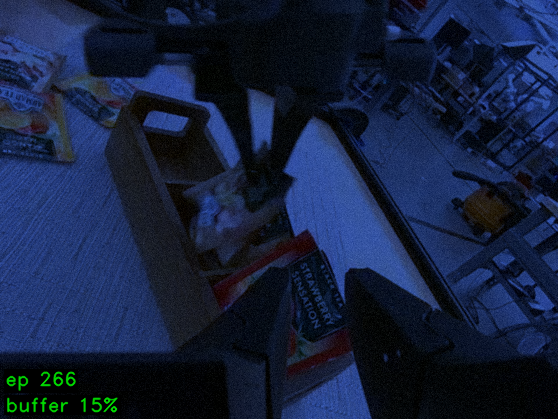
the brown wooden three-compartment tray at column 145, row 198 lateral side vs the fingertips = left
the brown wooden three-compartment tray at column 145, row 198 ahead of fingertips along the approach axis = 154 millimetres
